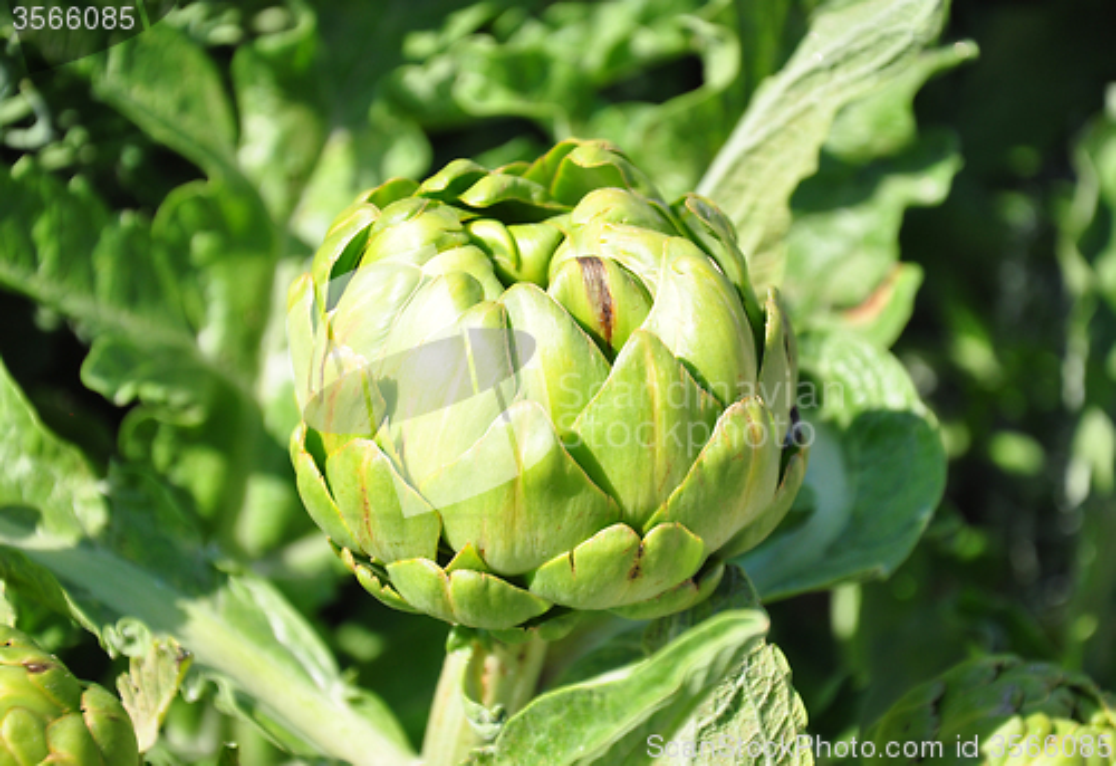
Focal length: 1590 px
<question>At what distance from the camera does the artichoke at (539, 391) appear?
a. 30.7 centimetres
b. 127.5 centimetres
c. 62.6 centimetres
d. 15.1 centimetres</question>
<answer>a.</answer>
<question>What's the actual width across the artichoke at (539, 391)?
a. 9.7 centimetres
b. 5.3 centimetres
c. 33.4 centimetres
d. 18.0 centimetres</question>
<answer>a.</answer>
